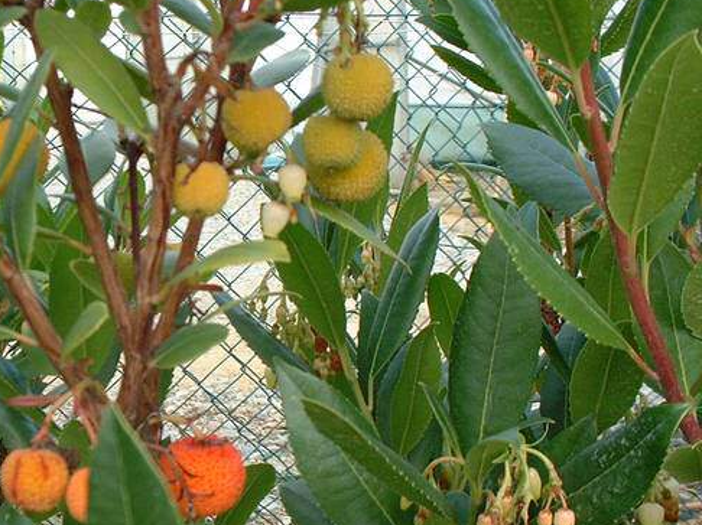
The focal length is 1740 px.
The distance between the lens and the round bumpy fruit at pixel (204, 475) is 19.1 in.
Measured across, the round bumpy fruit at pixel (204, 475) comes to 0.9 in.
